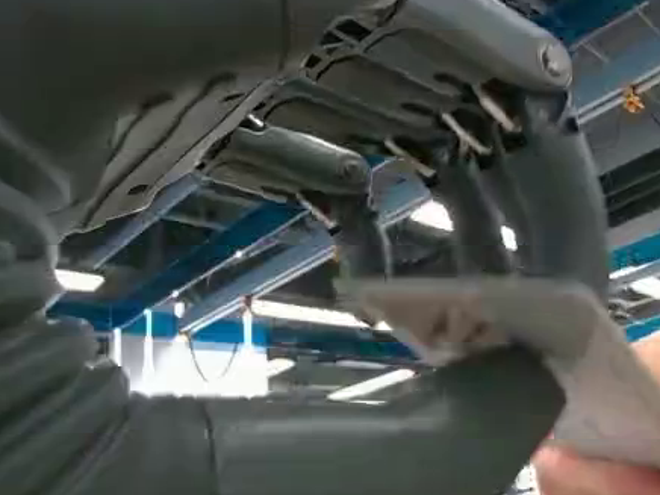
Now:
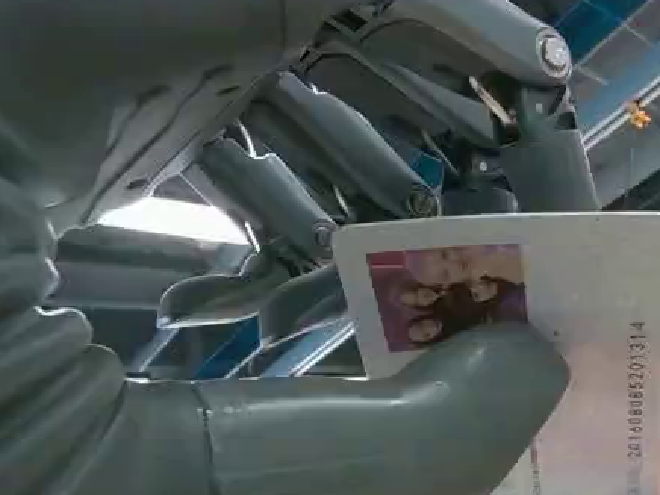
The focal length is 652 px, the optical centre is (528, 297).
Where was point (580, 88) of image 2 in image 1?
[581, 63]
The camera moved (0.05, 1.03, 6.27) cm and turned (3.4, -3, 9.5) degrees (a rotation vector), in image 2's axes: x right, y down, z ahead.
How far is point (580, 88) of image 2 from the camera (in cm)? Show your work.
Match in image 1: (581, 63)
Lens distortion: small
Without the rotation = (581, 63) rotated by (-3.4, 3, -9.5) degrees = (578, 97)
Shift in y = 97 - 88 = 9 px, too small to triangulate
Depth by eye ~ 256.5 cm
